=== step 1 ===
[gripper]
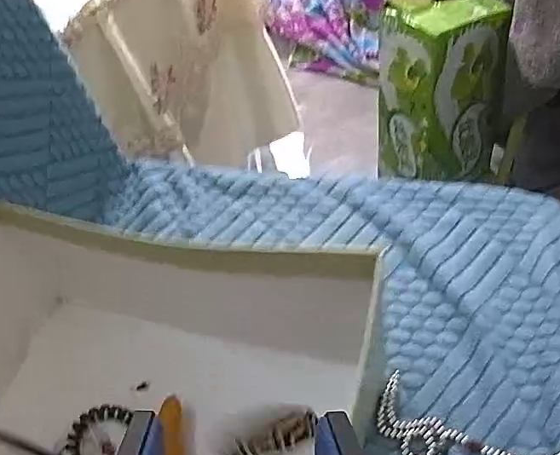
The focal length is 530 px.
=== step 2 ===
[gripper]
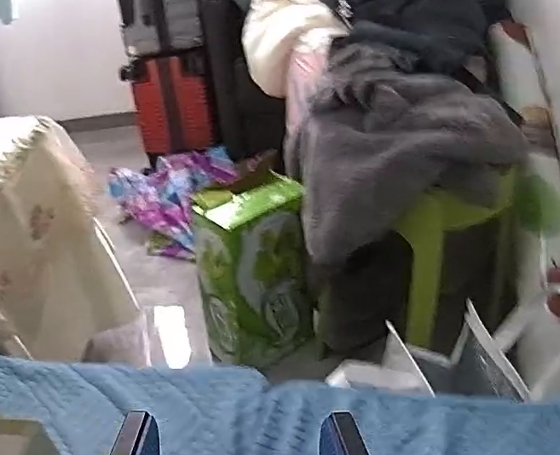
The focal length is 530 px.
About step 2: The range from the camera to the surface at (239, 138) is 60.6 inches.
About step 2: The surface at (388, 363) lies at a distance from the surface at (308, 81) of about 22.9 inches.
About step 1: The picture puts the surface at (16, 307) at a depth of 12.1 inches.
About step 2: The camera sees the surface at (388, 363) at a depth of 25.8 inches.
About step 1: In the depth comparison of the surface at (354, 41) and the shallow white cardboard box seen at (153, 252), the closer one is the shallow white cardboard box seen at (153, 252).
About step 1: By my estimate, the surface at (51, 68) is 13.2 inches from the camera.
